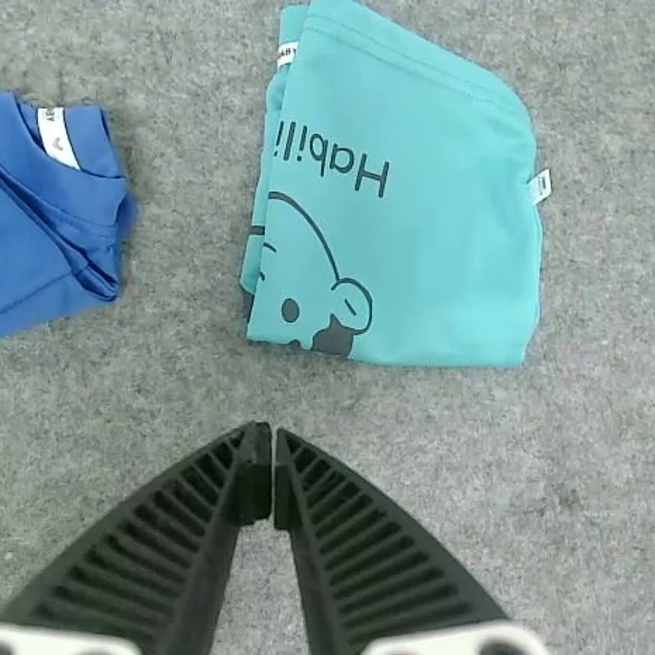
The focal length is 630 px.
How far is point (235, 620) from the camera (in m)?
0.295
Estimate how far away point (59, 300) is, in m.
0.274
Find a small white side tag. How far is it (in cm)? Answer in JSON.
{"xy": [288, 50], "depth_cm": 31.6}
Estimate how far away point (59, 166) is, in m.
0.266
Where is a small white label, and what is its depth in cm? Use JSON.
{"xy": [52, 127], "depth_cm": 26.7}
